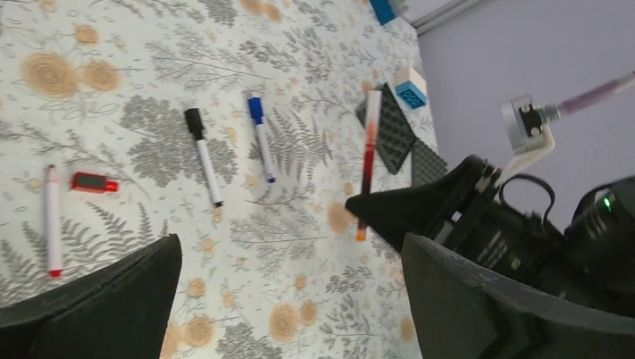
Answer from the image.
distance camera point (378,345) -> approximately 53 centimeters
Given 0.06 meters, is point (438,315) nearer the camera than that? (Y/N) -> N
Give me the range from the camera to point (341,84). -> approximately 63 centimeters
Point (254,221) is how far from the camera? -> approximately 43 centimeters
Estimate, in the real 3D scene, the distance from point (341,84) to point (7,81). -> approximately 45 centimeters
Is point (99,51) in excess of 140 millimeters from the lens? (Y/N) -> Y
